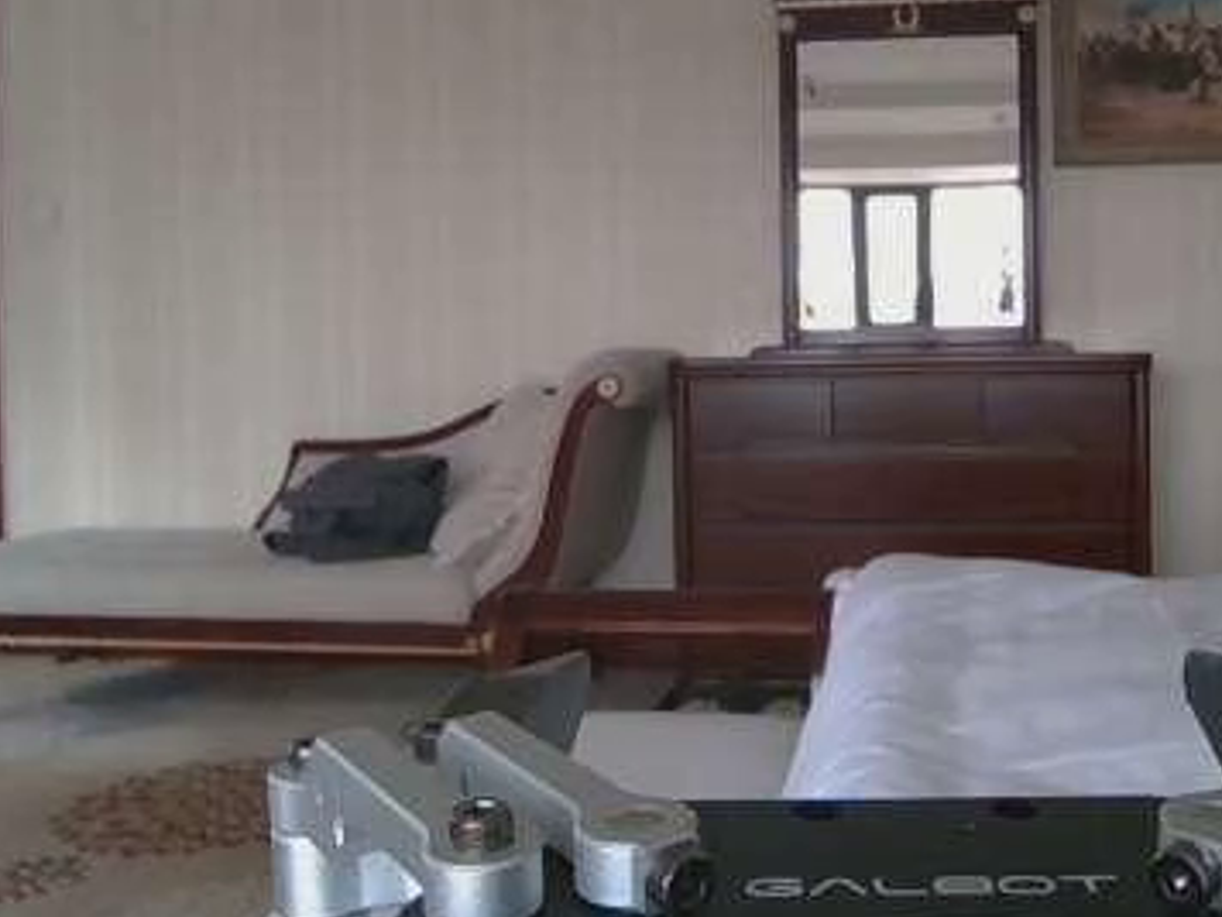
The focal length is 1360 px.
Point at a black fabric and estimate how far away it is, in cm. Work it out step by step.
Position in the image: (365, 506)
Opposite edges: (286, 510), (441, 510)
Span in the image = 441 - 286 = 155 px
True span ~ 37.9 cm
Depth = focal length * true span / span in the image = 1360 * 37.9 / 155 = 332.5 cm
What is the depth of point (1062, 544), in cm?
322.5
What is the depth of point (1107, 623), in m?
1.380
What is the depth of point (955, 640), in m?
1.373
